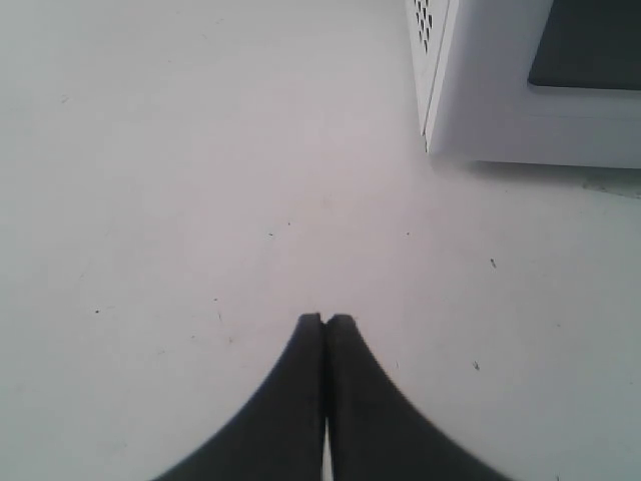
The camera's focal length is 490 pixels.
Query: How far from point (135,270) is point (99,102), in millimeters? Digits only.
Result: 191
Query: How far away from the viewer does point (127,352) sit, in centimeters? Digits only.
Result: 23.1
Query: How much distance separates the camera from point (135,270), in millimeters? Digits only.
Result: 268
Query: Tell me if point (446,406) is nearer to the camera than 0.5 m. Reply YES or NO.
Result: YES
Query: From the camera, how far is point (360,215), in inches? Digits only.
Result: 12.3
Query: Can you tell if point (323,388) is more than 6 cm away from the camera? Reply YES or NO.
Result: YES
